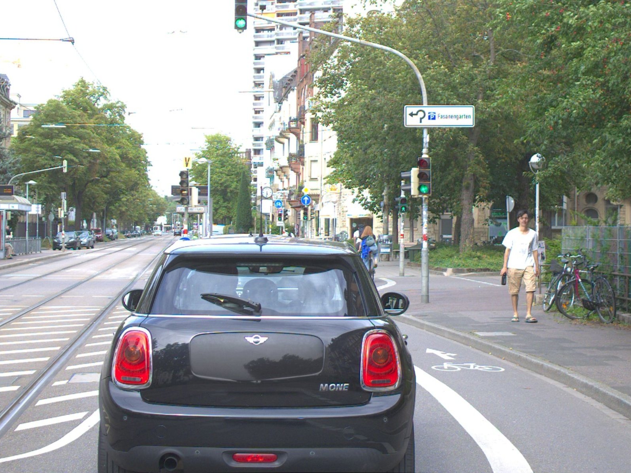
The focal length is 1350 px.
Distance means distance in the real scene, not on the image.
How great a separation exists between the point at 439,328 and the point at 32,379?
8845 mm

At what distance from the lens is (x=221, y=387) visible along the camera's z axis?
6.70 metres

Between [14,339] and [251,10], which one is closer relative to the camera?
[14,339]

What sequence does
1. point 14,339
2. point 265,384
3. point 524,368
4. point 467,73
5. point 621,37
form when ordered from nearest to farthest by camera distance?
1. point 265,384
2. point 524,368
3. point 621,37
4. point 14,339
5. point 467,73

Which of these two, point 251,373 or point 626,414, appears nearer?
point 251,373

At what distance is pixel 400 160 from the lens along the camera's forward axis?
172ft

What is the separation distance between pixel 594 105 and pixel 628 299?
619 centimetres

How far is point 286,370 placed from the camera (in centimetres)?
670

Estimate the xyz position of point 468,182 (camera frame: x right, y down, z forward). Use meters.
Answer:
(6.54, -2.29, 57.66)

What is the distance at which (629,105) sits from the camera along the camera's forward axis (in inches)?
629

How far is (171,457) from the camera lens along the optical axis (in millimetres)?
6500

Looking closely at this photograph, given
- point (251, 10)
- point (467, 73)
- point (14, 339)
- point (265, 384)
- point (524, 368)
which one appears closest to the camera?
point (265, 384)

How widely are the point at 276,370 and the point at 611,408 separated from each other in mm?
6051

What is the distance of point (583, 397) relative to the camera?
501 inches

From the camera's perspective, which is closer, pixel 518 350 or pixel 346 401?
pixel 346 401

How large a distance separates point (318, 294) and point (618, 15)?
8679 mm

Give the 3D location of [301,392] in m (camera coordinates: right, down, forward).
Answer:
(-0.07, 0.76, 6.66)

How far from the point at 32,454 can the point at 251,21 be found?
20319 millimetres

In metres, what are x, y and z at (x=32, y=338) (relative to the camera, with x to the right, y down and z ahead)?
(-3.95, 1.42, 18.89)

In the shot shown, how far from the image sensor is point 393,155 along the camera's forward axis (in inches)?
1950

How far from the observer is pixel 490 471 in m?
8.64

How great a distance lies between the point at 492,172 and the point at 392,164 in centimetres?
448

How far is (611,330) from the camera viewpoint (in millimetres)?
19936
